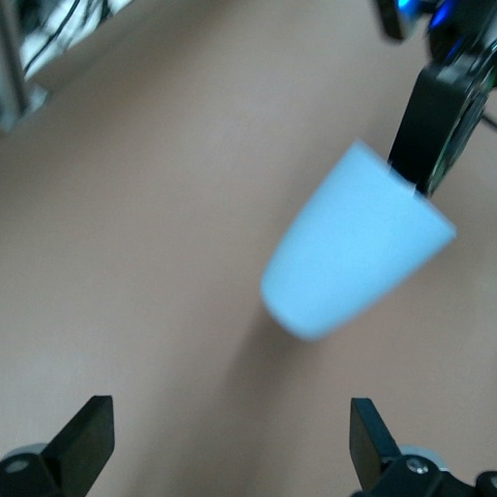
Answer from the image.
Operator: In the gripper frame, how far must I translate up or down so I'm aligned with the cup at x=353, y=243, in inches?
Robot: up 2.3 inches
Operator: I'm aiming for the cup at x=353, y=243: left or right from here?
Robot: right
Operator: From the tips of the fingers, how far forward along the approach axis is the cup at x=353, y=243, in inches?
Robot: ~4.2 inches
